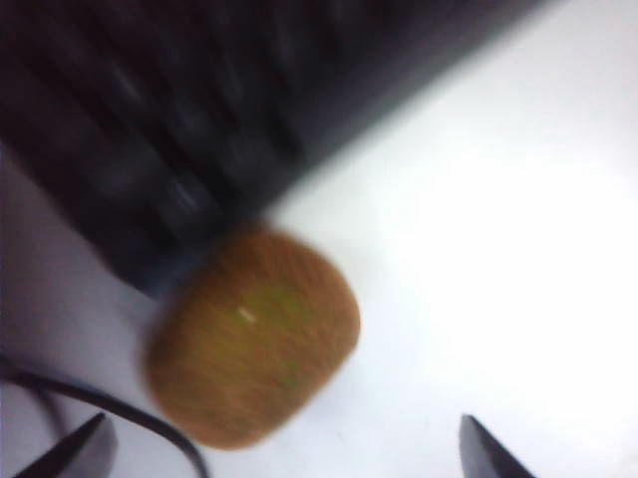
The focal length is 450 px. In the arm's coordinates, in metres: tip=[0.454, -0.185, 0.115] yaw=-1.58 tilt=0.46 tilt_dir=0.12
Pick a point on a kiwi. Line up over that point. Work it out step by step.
Kiwi: at (254, 334)
Spot straight below the gripper: (302, 367)
Gap right in the image ≈ -0.013 m
Gap up in the image ≈ 0.010 m
Image right, in the arm's axes = (cos(yaw), sin(yaw)) = (cos(-1.58), sin(-1.58)) = (-0.009, -1.000)
Image up, in the arm's axes = (-sin(yaw), cos(yaw)) = (1.000, -0.009)
Move = gap right × image right + gap up × image up = -0.013 × (-0.009, -1.000) + 0.010 × (1.000, -0.009) = (0.010, 0.013) m
New position = tip + move = (0.454, -0.185) + (0.010, 0.013) = (0.464, -0.172) m
Distance to move = √(0.010² + 0.013²) = 0.016 m
Lined up already (within 0.02 m)? 0.016 < 0.02, so yes
